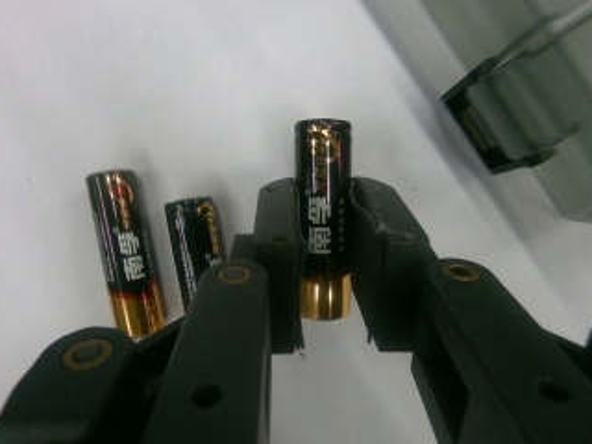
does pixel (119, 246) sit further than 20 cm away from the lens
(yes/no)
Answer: no
